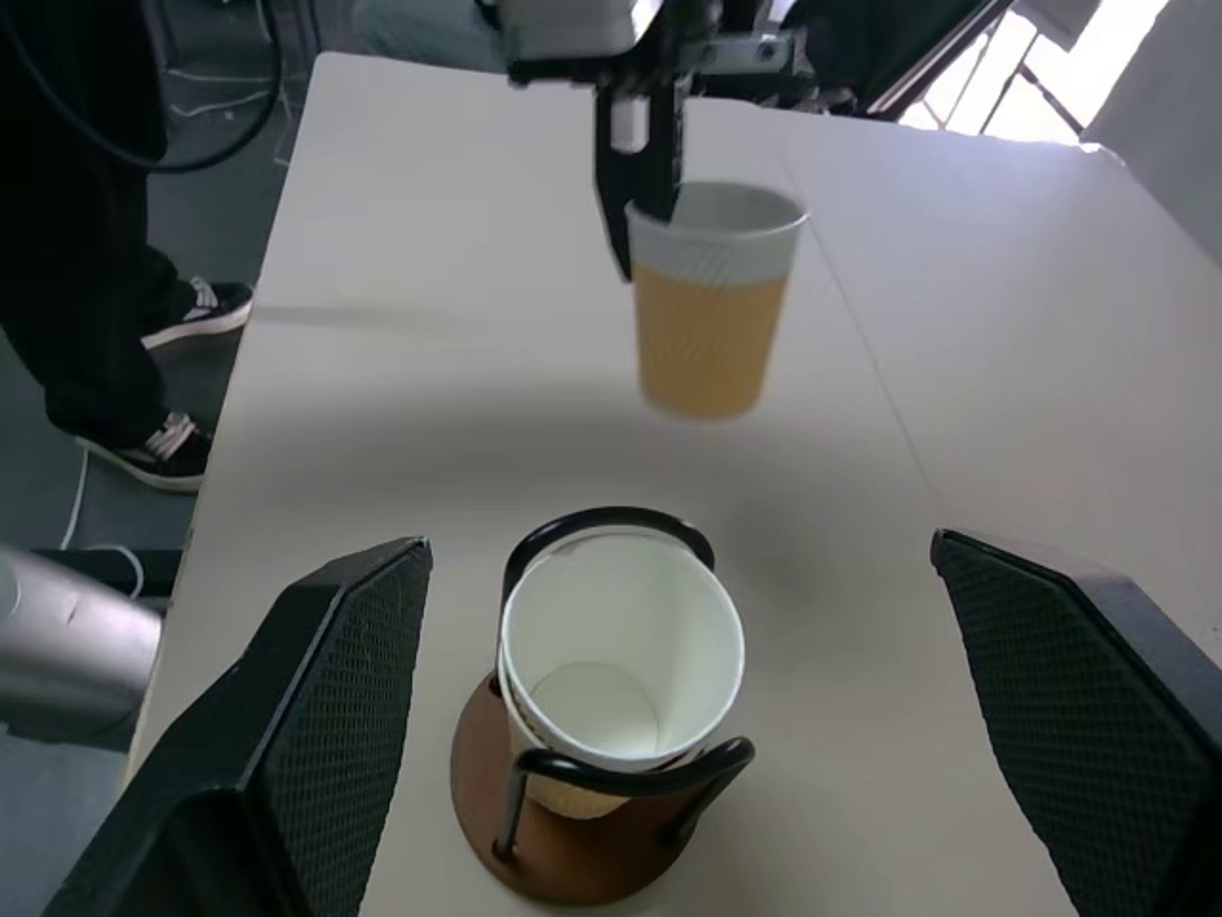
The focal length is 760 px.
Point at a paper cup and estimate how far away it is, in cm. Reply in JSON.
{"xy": [711, 268], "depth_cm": 28.0}
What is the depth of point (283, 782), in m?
0.061
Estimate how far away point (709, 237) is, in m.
0.271
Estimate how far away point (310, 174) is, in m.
0.513
